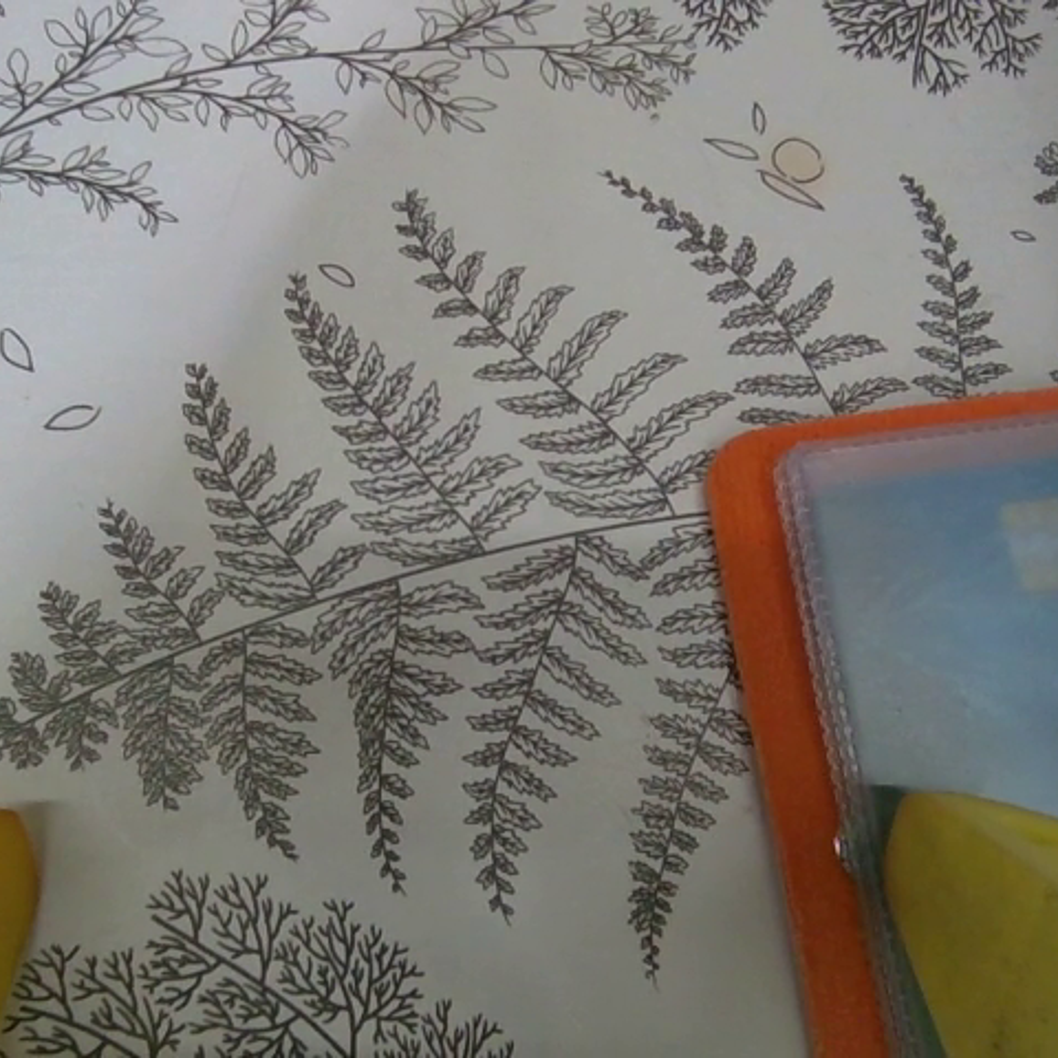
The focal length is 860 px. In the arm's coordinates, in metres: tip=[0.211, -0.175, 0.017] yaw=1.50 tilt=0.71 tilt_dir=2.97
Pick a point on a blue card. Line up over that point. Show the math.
Blue card: pixel (1030, 594)
Where the gripper would land: (453, 839)
Gap right in the image ≈ 0.068 m
Gap up in the image ≈ 0.027 m
Image right, in the arm's axes = (cos(yaw), sin(yaw)) = (cos(1.50), sin(1.50)) = (0.071, 0.997)
Image up, in the arm's axes = (-sin(yaw), cos(yaw)) = (-0.997, 0.071)
Move = gap right × image right + gap up × image up = 0.068 × (0.071, 0.997) + 0.027 × (-0.997, 0.071) = (-0.022, 0.070) m
Goal = tip + move = (0.211, -0.175) + (-0.022, 0.070) = (0.189, -0.105) m
Distance to move = √((-0.022)² + 0.070²) = 0.073 m
Lined up to begin with (within 0.02 m)? 0.073 ≥ 0.02, so no
